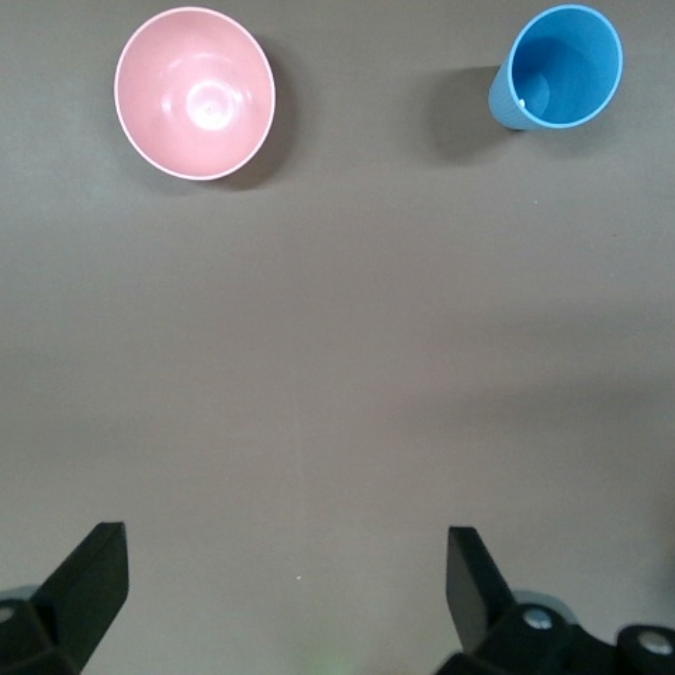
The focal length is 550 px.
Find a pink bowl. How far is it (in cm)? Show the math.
Position in the image: (194, 83)
Endpoints: (114, 93), (274, 93)
Size in pixels = 274 − 114 = 160 px
Real size ≈ 13.6 cm
Depth = focal length × real size ÷ size in pixels = 550 × 13.6 ÷ 160 = 46.8 cm
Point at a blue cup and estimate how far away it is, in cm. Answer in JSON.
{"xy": [557, 78], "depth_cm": 47.0}
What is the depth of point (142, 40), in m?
0.448
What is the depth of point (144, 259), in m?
0.538
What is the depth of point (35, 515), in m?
0.605
